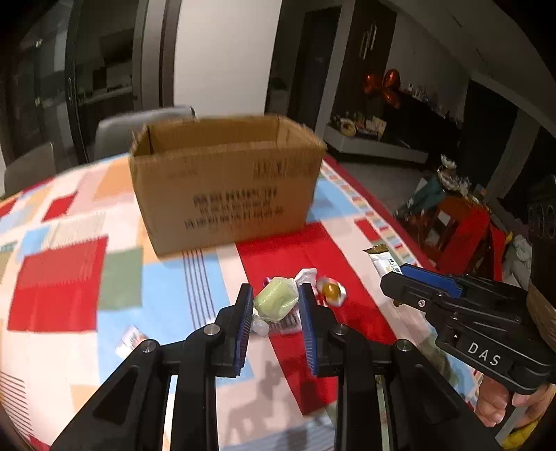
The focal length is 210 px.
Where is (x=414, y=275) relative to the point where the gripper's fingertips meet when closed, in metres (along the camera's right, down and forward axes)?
(0.113, -0.003, 0.014)

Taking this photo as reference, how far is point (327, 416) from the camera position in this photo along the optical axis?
0.161 meters

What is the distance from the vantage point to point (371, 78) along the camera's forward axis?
5.908ft

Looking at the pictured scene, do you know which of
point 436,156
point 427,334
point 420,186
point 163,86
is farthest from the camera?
point 436,156

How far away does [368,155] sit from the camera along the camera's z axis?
8.101ft

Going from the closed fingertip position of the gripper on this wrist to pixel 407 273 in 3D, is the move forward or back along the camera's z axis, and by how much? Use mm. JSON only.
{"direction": "forward", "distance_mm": 19}

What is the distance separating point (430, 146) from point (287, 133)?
384.6cm

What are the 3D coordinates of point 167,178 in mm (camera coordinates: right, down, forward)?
(-112, -60, 197)

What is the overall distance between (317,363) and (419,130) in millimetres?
3751

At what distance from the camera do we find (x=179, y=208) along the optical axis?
22.9 cm

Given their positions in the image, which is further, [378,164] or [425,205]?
[378,164]

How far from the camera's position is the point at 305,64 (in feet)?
7.748

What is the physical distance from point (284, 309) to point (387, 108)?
9.986 ft

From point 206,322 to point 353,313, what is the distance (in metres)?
0.186

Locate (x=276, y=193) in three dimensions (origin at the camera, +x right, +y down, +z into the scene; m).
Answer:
(0.001, -0.054, 0.269)

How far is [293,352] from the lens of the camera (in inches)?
8.42

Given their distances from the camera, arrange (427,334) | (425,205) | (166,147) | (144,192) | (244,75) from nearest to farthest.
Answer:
1. (144,192)
2. (427,334)
3. (166,147)
4. (425,205)
5. (244,75)

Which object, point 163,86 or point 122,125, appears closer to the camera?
point 122,125

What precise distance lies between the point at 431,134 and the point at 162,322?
4.072m

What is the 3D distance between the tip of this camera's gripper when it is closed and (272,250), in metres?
0.186

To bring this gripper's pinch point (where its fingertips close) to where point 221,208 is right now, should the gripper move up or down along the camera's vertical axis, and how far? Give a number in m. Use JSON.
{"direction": "up", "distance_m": 0.068}

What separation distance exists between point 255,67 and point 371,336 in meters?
1.429

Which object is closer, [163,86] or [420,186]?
[163,86]

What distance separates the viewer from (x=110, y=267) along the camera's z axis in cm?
24.5

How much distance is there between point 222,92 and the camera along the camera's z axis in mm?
1076

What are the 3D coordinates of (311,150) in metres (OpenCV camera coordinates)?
(0.043, -0.103, 0.239)

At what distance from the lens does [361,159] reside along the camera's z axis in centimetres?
251.1
